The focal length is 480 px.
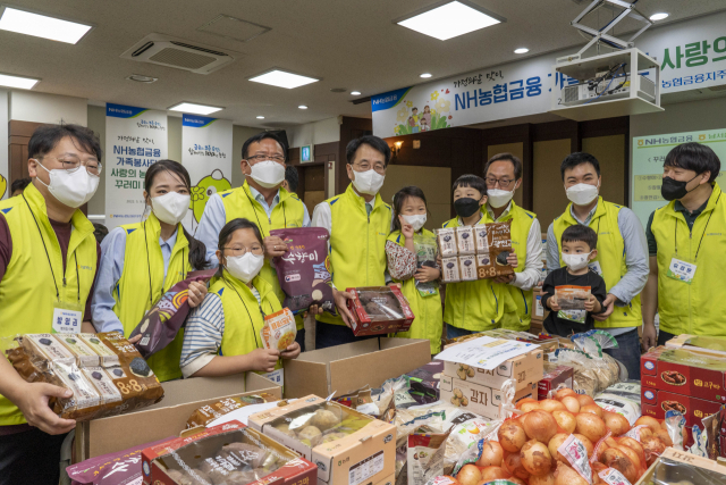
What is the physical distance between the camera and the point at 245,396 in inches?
57.9

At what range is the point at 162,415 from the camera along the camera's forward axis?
136 centimetres

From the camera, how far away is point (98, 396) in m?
1.22

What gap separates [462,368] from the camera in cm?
159

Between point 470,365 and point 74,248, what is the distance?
4.56 ft

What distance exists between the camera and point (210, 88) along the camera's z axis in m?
6.38

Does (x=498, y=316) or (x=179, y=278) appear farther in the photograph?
(x=498, y=316)

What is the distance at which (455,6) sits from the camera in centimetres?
388

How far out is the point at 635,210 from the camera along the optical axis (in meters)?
4.27

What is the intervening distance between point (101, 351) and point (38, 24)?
4.23 m

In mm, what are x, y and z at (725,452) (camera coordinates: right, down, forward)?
(923, 534, 1226)

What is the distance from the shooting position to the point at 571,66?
3037 mm

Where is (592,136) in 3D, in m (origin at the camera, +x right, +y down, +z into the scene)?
(3.23, -1.48, 6.77)

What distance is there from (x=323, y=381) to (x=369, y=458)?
0.76 m

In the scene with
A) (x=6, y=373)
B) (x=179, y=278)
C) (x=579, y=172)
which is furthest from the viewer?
(x=579, y=172)

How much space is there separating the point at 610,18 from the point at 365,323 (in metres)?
3.45

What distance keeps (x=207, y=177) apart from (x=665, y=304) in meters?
6.99

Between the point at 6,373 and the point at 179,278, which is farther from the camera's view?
the point at 179,278

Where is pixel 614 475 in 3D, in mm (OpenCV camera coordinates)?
(526, 487, 1008)

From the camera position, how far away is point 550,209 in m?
7.22

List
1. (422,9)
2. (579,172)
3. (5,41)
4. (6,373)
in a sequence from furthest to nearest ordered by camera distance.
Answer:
(5,41), (422,9), (579,172), (6,373)

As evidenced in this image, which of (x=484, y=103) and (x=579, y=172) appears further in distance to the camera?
(x=484, y=103)

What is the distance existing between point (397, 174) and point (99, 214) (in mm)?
5129
